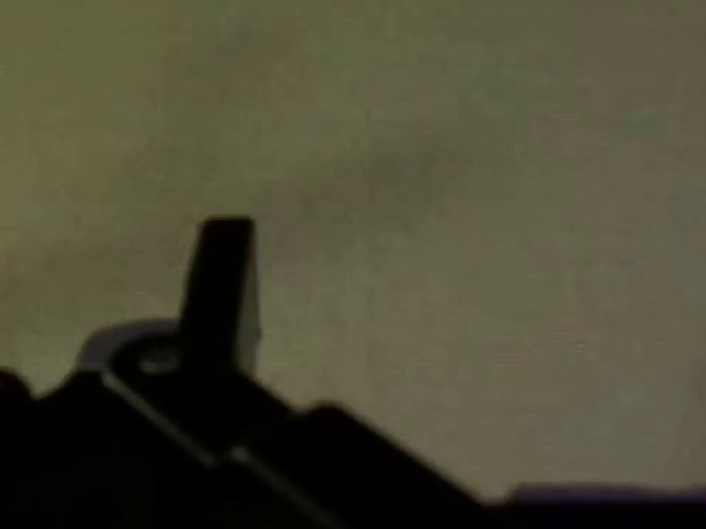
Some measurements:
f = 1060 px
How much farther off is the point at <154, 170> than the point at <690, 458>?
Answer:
178 mm
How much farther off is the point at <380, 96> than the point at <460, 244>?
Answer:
96 mm
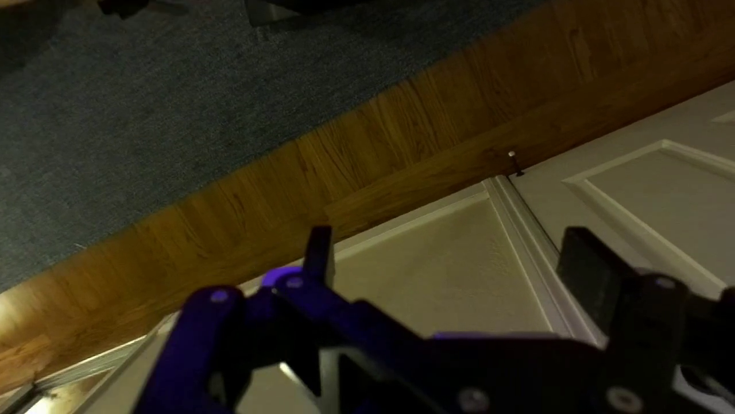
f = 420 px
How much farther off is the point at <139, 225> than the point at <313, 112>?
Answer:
236 mm
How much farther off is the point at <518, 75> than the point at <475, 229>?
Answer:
169 mm
